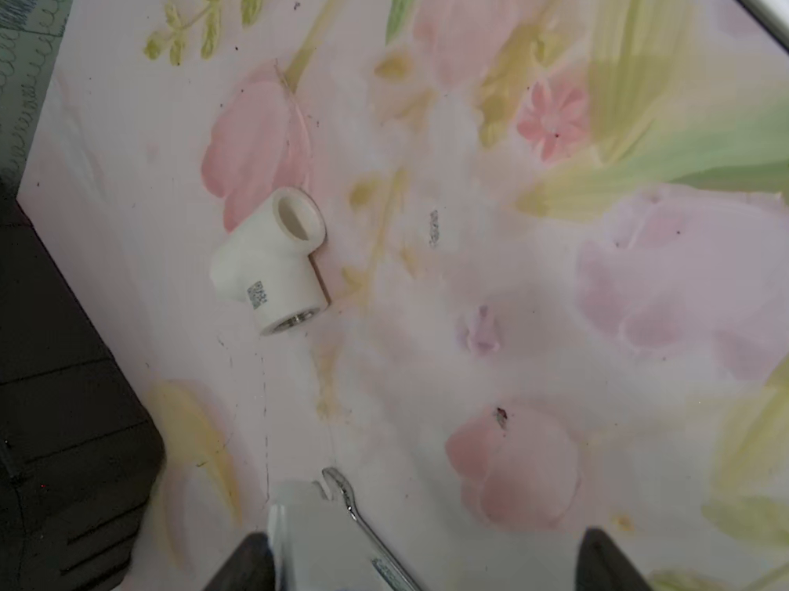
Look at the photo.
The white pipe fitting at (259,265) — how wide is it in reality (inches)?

~2.3in.

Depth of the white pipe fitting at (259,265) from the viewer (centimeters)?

~26.4cm.

